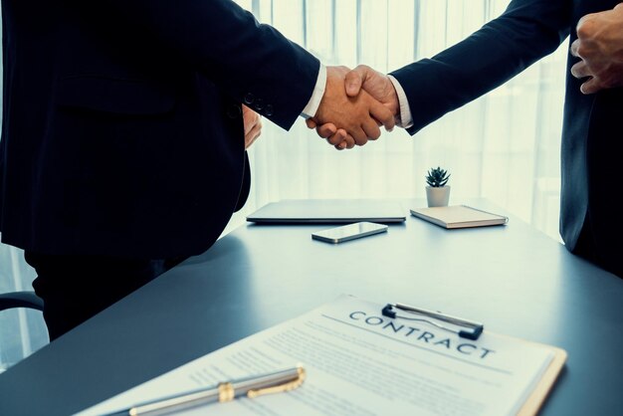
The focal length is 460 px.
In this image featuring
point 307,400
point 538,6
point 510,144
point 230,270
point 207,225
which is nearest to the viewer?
point 307,400

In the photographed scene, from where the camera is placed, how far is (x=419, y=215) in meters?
1.02

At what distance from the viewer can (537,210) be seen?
2055mm

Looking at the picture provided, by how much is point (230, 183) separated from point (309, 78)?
0.28 metres

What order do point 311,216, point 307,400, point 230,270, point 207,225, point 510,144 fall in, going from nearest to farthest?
point 307,400
point 230,270
point 207,225
point 311,216
point 510,144

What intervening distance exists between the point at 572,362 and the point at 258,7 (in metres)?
2.06

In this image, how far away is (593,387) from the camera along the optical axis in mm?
319

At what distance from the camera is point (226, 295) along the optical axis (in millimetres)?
527

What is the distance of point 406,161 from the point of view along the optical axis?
82.4 inches

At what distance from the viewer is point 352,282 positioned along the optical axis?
574mm

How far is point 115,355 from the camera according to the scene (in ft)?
1.25

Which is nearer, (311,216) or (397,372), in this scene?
(397,372)

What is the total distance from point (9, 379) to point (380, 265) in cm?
44

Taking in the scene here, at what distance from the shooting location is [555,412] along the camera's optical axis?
29 cm

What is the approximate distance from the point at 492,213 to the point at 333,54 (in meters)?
1.27

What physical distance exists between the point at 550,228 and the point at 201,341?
202 cm

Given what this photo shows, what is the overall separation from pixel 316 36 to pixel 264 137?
51 centimetres

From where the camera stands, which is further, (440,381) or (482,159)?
(482,159)

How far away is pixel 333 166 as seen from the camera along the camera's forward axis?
213cm

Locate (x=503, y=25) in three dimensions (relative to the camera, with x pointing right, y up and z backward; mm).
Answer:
(496, 473, -1196)

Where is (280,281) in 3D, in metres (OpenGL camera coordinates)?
(-0.04, -0.09, -0.58)

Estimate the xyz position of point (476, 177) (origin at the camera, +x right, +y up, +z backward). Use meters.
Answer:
(0.73, 0.13, -2.05)
